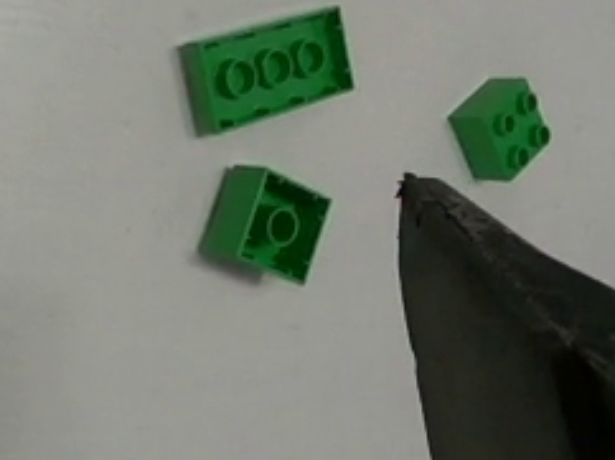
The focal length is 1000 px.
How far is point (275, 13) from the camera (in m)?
0.362
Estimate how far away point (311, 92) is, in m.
0.362
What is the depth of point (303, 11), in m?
0.369
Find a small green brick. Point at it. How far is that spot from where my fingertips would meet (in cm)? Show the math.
Where the fingertips would meet: at (168, 198), depth ≈ 14.9 cm
Small green brick: at (504, 133), depth ≈ 39.9 cm
Ahead = object depth − fingertip depth = 39.9 − 14.9 = 25.0 cm
Right of the fingertips ≈ 12.5 cm
Down from the fingertips ≈ 0.2 cm
Straight-line distance = √(ahead² + right² + down²) = √(25.0² + 12.5² + 0.2²) = 28.0 cm
